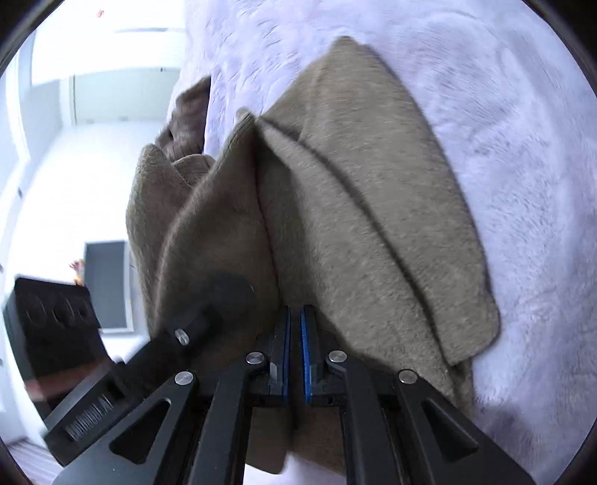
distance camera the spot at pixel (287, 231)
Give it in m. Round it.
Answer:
0.12
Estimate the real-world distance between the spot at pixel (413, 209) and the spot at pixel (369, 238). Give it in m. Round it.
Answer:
0.02
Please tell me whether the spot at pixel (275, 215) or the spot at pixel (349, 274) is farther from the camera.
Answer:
spot at pixel (275, 215)
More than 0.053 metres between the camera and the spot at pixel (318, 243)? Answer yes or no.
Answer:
Yes.
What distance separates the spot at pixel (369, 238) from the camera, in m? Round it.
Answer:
0.08
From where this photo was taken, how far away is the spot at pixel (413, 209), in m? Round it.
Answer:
0.07
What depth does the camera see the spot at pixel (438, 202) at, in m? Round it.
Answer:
0.06
